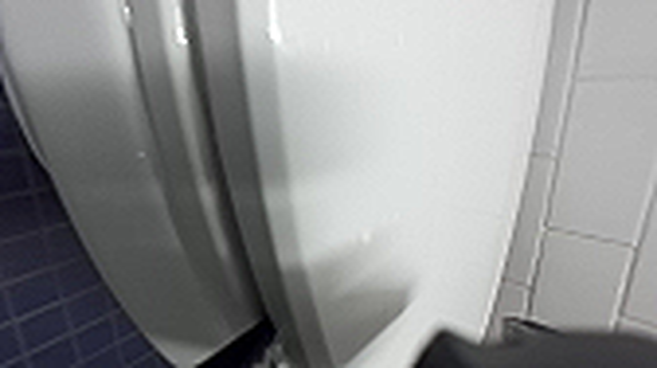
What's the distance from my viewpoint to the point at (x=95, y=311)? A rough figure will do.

51 cm

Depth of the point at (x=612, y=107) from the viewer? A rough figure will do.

33 cm

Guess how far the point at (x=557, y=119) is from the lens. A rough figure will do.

36 cm

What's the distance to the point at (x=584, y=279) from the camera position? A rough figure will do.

38 cm

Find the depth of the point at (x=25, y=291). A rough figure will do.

44 cm

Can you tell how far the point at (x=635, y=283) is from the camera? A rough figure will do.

35 cm

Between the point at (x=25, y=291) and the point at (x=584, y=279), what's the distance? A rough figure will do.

66 cm

